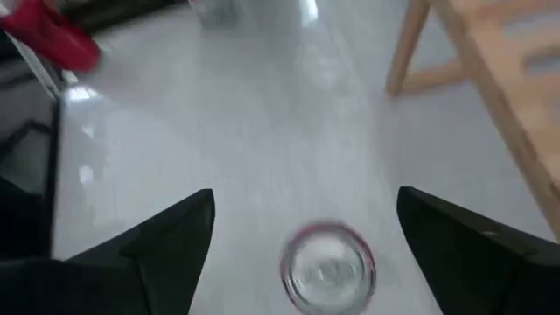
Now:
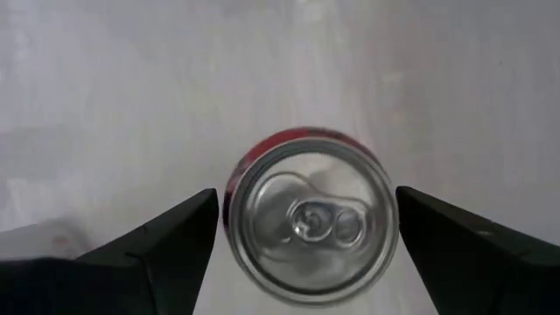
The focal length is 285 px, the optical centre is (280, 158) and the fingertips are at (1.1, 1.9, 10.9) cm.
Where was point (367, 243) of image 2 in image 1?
[357, 278]
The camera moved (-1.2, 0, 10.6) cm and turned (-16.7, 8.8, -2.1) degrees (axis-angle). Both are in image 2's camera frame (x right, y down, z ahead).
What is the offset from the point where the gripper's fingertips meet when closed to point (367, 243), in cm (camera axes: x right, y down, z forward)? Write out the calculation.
Same point in image 1: (357, 278)
Lens distortion: small
Corrected for the turn = (357, 278) rotated by (16.7, -8.8, 2.1) degrees = (305, 188)
Disparity in x = 305 - 367 = -62 px
Pixels from centre = 305 - 280 = 25 px
Depth = (focal length × move right - pixels from centre × move ahead) / disparity = (285 × (-1.2) - 25 × 10.6) / (-62) = (-342 - 265) / (-62) = -607 / (-62) = 9.8 cm
Right of the camera = (x - centre x) × depth / focal length = (367 - 280) × 9.8 / 285 = 3.0 cm
Down from the camera = (y - centre y) × depth / focal length = (243 - 158) × 9.8 / 285 = 2.9 cm
Offset = (right, down, depth) - fingertips = (3.0, 2.9, 9.8) - (1.1, 1.9, 10.9) = (1.9, 1.0, -1.1) cm
Between the fingers? yes
